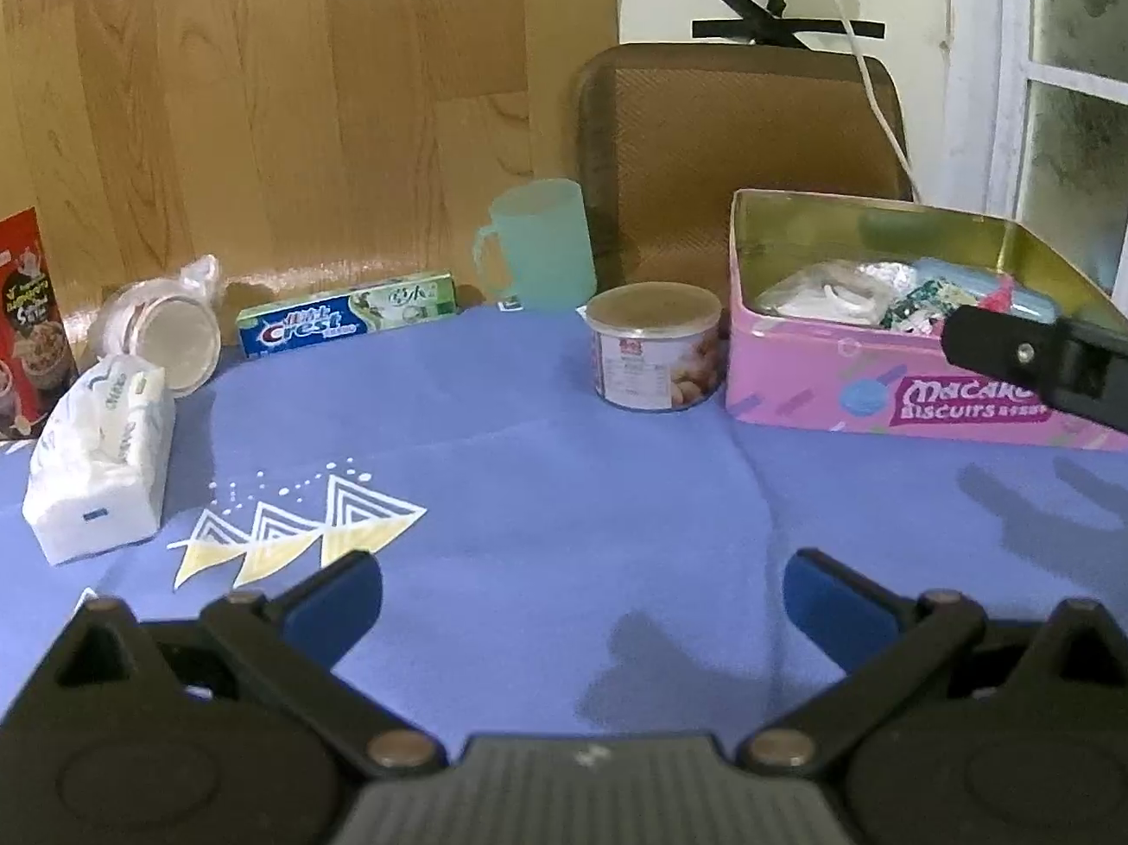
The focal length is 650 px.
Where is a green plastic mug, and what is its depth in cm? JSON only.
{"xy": [537, 245], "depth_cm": 52.1}
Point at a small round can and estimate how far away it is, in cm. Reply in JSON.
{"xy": [654, 346], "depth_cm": 36.7}
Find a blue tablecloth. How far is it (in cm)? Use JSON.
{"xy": [576, 469], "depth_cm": 34.2}
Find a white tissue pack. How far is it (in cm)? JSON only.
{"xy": [105, 469], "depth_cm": 27.3}
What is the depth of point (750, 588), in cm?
26.6
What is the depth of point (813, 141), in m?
0.579
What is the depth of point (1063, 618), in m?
0.073
